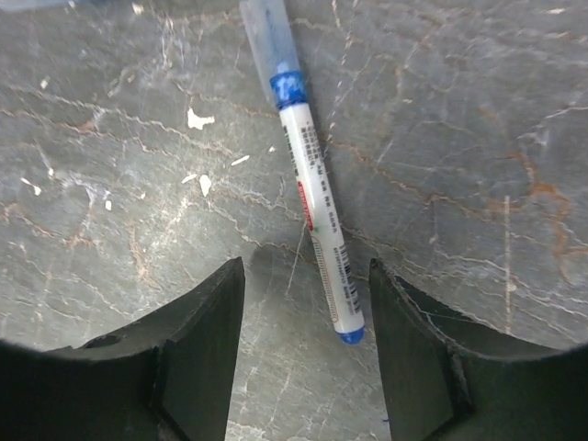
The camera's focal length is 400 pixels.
depth from camera for the spot at [582, 82] Answer: 13.6 cm.
Is it the case that the spot at [560, 21] lies farther from the camera than the spot at [178, 318]? Answer: Yes.
Say which is more distant from the camera: the spot at [311, 86] or the spot at [457, 354]. Answer: The spot at [311, 86].
What depth would a depth sensor at the camera report for the spot at [350, 209]? Answer: 15.4 cm.
what is distance of the spot at [200, 182] to the camera Answer: 16.0 cm.
Measure the spot at [178, 318] to the spot at [560, 21], straight line. Answer: 15.7 cm.
Checking: how far is the spot at [200, 182] from the spot at [311, 86]? Answer: 5.7 cm.
Please compute the straight-line distance between the spot at [350, 209] and the spot at [582, 82]. Answer: 9.4 cm.
